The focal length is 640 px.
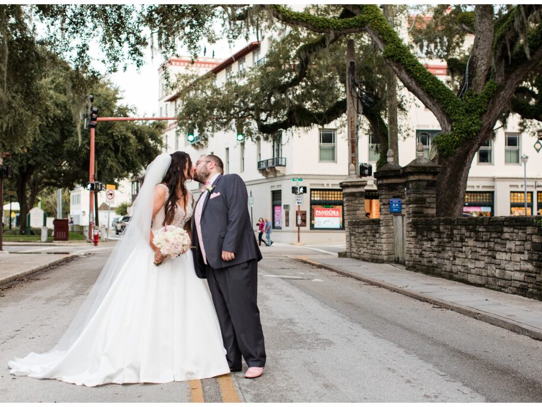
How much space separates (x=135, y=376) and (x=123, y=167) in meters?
35.8

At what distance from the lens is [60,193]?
62465 mm

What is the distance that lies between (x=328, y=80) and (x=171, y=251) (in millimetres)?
20936

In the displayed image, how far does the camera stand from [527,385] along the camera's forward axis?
5741 millimetres

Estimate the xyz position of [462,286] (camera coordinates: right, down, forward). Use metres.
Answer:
(4.19, 1.80, 14.04)

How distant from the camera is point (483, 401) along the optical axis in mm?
5131

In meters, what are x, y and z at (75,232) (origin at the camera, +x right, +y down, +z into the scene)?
(-18.15, 2.67, 59.42)

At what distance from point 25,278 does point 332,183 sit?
30.3 m

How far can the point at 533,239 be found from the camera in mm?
11600

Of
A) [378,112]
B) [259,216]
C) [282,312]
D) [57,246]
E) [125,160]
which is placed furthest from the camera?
[259,216]

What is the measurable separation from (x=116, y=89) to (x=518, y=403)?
127ft

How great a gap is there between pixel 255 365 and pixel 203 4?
12779 millimetres

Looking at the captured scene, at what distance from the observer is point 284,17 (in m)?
18.5

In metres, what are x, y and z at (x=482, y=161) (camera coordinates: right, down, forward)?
(14.98, -2.96, 45.56)

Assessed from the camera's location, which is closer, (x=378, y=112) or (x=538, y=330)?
(x=538, y=330)

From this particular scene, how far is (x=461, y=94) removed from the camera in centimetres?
1875

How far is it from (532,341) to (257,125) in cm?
1954

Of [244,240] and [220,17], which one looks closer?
[244,240]

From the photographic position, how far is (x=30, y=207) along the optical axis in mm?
49978

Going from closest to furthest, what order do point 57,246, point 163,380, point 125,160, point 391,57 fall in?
1. point 163,380
2. point 391,57
3. point 57,246
4. point 125,160

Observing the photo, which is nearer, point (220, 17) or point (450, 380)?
point (450, 380)

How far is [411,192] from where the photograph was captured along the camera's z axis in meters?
17.6

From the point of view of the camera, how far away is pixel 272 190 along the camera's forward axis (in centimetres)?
4656
